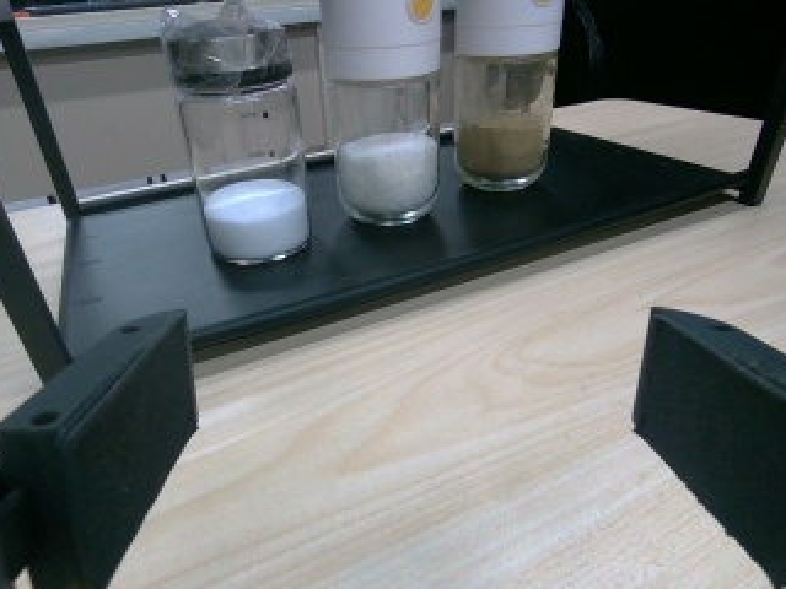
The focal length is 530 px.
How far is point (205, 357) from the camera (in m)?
0.23
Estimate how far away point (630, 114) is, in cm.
55.5
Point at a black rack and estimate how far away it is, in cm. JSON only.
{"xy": [141, 271], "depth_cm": 27.6}
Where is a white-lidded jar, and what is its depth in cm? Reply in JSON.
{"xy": [379, 33], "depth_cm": 24.4}
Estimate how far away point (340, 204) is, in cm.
34.0
